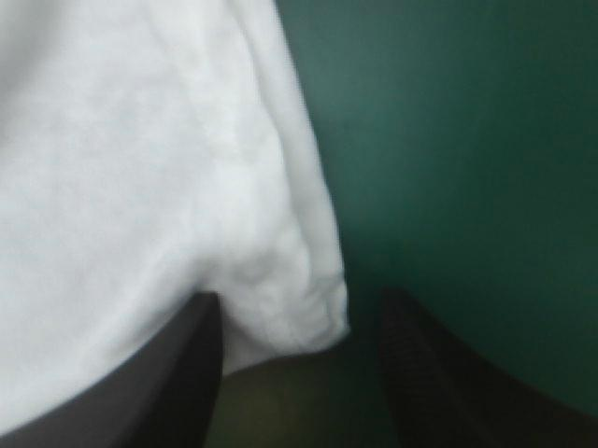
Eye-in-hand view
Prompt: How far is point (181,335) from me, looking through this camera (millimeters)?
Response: 92 mm.

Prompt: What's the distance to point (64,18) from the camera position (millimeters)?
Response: 108 mm.

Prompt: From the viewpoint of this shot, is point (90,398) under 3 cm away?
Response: No.

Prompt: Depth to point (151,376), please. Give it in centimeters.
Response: 7.8 cm.

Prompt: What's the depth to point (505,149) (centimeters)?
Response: 12.2 cm.

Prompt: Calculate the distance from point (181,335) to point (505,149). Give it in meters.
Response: 0.092 m.

